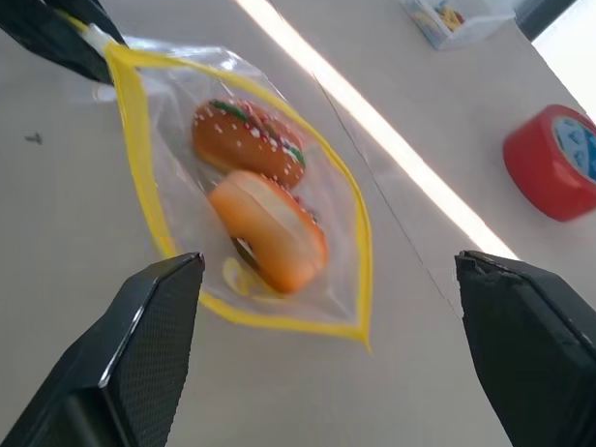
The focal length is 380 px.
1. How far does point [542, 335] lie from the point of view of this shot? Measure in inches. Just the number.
2.5
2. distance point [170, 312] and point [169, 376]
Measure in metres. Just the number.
0.012
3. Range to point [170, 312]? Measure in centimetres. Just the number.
7.7
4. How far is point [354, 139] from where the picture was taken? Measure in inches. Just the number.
12.3
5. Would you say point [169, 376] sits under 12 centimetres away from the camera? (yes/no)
Yes
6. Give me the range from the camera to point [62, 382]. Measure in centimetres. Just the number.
5.6
